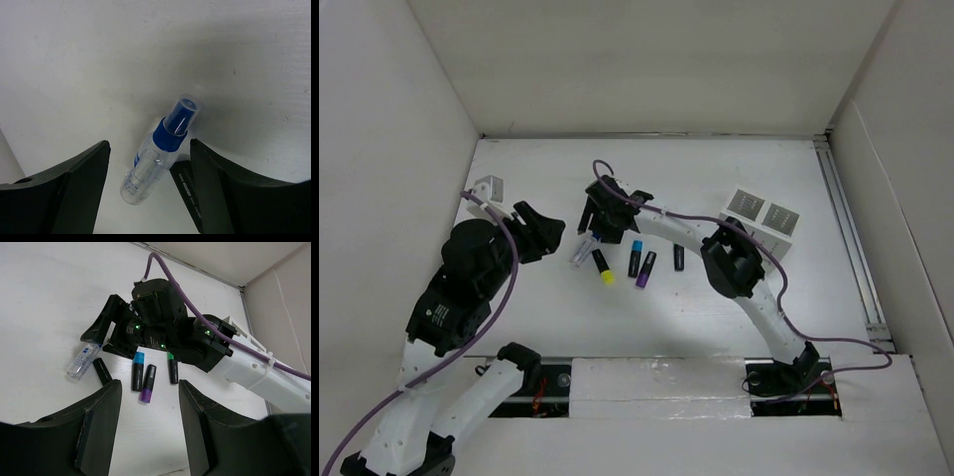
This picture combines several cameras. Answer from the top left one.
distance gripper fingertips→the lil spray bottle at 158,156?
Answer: 12 mm
